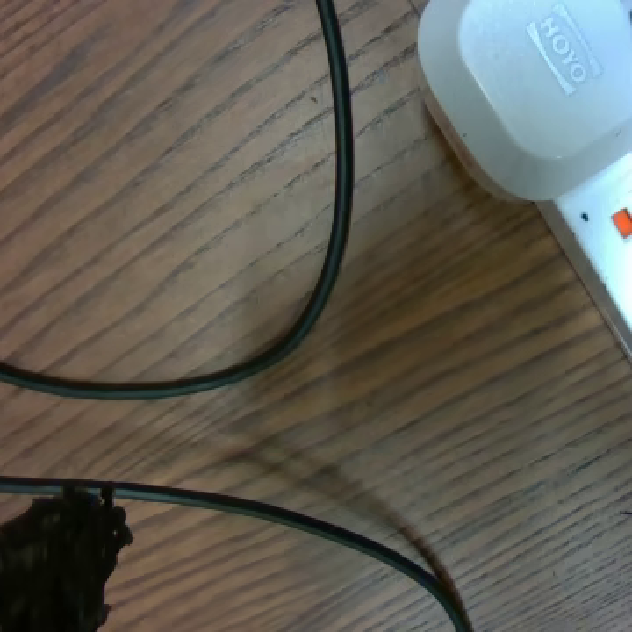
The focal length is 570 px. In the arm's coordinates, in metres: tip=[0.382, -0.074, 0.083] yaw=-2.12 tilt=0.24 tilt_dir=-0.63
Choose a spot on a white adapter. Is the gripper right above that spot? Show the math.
White adapter: pixel (604, 107)
Spot straight below the gripper: (387, 368)
Gap right in the image ≈ 0.042 m
Gap up in the image ≈ 0.071 m
Image right, in the arm's axes = (cos(yaw), sin(yaw)) = (cos(-2.12), sin(-2.12)) = (-0.522, -0.853)
Image up, in the arm's axes = (-sin(yaw), cos(yaw)) = (0.853, -0.522)
Move = gap right × image right + gap up × image up = 0.042 × (-0.522, -0.853) + 0.071 × (0.853, -0.522) = (0.039, -0.073) m
New position = tip + move = (0.382, -0.074) + (0.039, -0.073) = (0.421, -0.147) m
Distance to move = √(0.039² + (-0.073)²) = 0.083 m
Lined up (within 0.02 m)? 0.083 ≥ 0.02, so no
